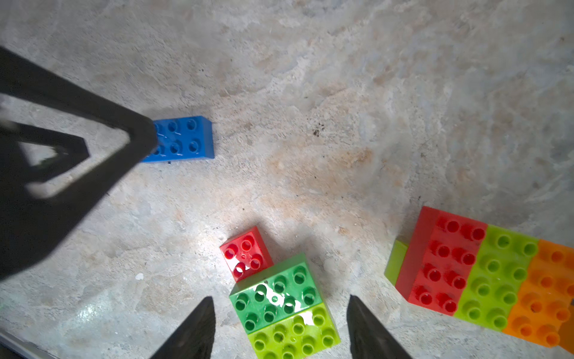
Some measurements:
One statement says the green brick near <507, 251> is right of the image centre; another says it is left. Which should be rejected, the second or the first?
[A] the second
[B] the first
-> [A]
Would nudging the camera rightward bring the separate red brick near <447, 238> closer to the middle of the view?
[A] yes
[B] no
-> [A]
If the gripper must move toward the blue brick near <184, 135>, should it shift right or left in the camera image?
[A] left
[B] right
-> [A]
Were the blue brick near <184, 135> swapped with the separate red brick near <447, 238>, would the blue brick near <184, 135> move toward the left side of the frame?
[A] no
[B] yes
-> [A]
